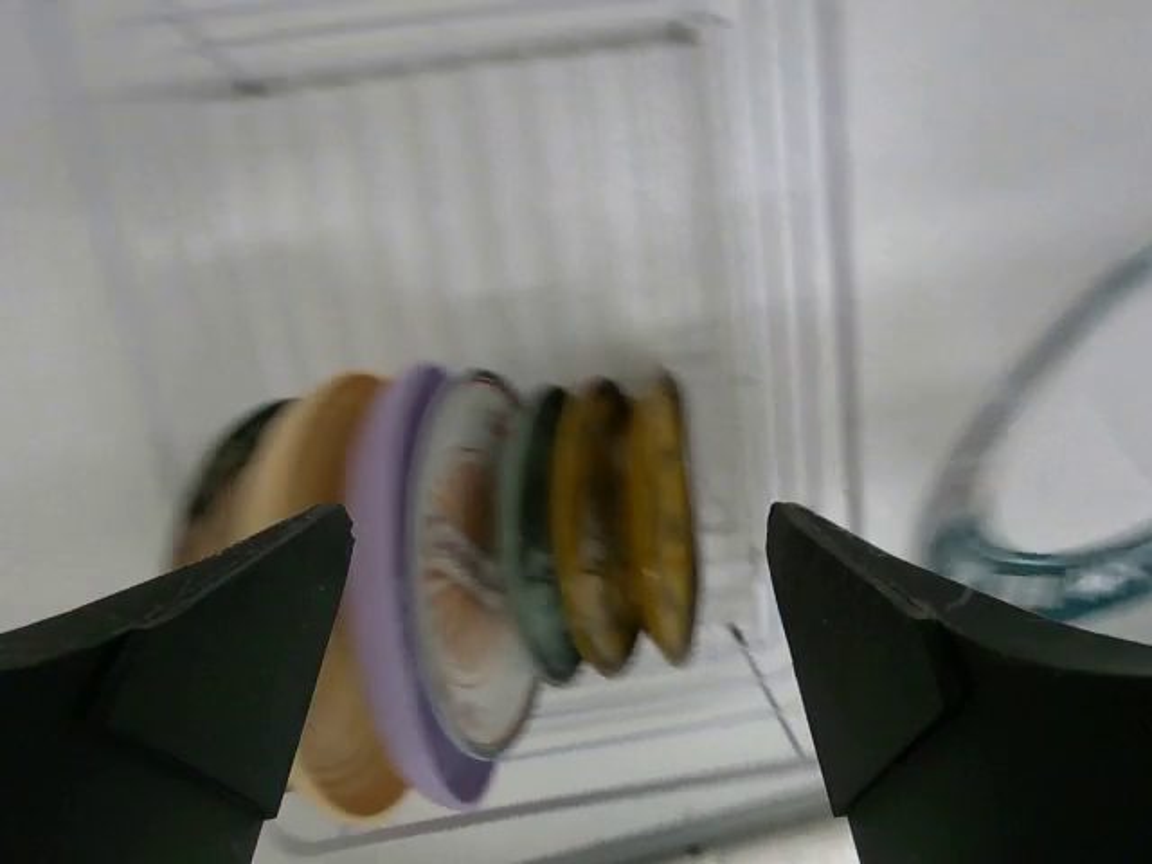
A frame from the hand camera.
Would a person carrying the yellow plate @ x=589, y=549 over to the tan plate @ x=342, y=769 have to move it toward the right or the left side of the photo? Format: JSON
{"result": "left"}

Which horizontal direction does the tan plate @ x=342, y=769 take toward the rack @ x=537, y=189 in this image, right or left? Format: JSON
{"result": "right"}

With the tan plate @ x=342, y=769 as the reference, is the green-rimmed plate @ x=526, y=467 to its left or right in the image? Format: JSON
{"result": "right"}

